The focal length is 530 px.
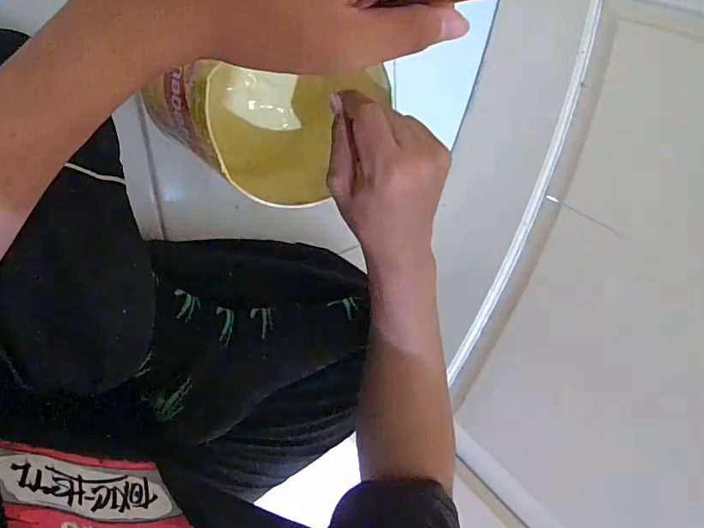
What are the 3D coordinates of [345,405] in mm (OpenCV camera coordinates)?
(-1, 141, 521)

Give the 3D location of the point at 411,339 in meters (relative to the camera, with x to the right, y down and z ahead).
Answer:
(0.049, 0.059, 0.415)

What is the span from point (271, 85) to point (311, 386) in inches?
11.05

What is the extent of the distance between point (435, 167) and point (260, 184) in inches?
7.22

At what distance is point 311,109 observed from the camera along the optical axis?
1.555 feet

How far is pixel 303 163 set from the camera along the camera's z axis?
48.3 cm

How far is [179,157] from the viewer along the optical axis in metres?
0.471

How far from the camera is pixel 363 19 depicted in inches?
7.22

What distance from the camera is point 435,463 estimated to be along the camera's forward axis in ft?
1.468

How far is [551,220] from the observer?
1.954 ft

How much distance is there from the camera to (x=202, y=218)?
0.482 meters

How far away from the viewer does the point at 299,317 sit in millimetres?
478

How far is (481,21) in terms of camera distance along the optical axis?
650mm

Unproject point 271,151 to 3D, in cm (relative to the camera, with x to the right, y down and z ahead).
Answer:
(-7.1, -10.1, 46.6)
